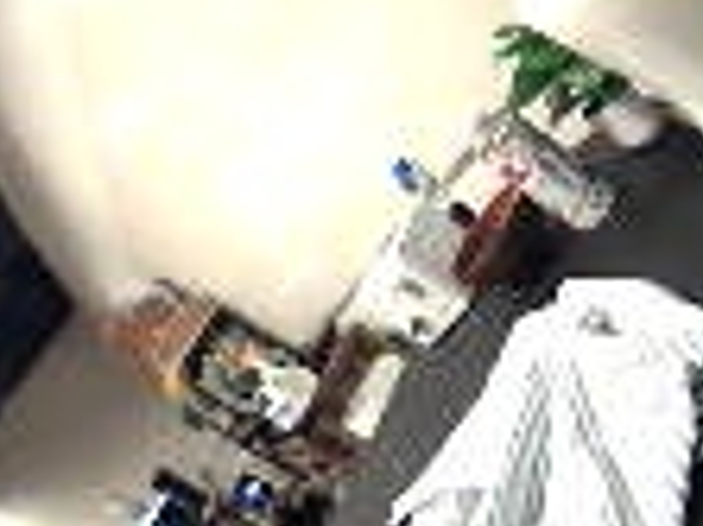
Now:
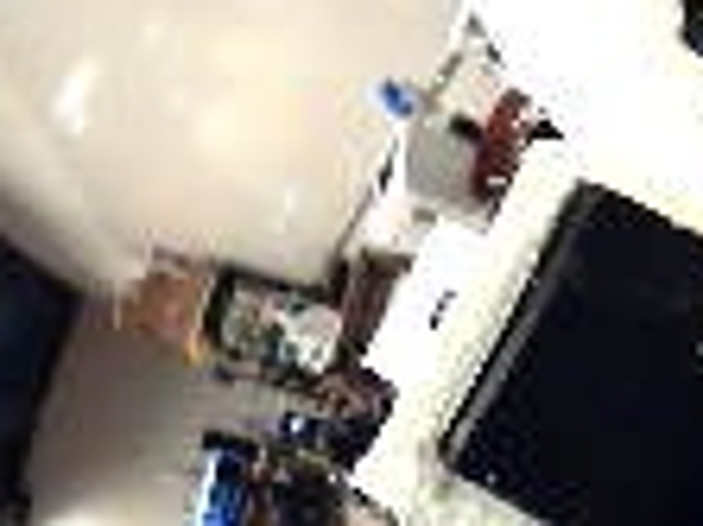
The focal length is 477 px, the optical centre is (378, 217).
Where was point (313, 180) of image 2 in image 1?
[322, 243]
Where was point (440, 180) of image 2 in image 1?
[429, 258]
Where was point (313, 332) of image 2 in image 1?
[288, 388]
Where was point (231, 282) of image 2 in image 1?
[222, 325]
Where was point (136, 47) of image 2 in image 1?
[194, 82]
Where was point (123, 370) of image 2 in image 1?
[96, 388]
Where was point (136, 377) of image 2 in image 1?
[106, 398]
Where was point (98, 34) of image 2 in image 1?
[164, 62]
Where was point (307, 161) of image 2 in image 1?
[321, 223]
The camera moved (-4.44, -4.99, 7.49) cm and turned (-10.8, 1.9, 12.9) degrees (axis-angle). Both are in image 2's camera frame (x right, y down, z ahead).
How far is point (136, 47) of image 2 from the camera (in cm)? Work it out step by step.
In image 1: (194, 82)
Lens distortion: too large to triangulate
Depth by eye ≈ 115.0 cm
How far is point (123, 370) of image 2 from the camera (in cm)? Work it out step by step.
In image 1: (96, 388)
Lens distortion: too large to triangulate
Depth by eye ≈ 581.4 cm
